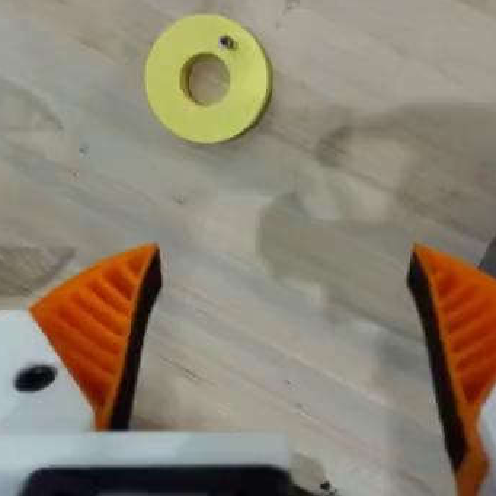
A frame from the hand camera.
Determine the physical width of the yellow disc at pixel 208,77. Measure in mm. 90 millimeters.
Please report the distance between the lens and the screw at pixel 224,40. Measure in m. 0.363 meters.
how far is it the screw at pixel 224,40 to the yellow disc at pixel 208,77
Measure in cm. 3.5 centimeters.
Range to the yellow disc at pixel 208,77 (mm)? 389 millimeters.
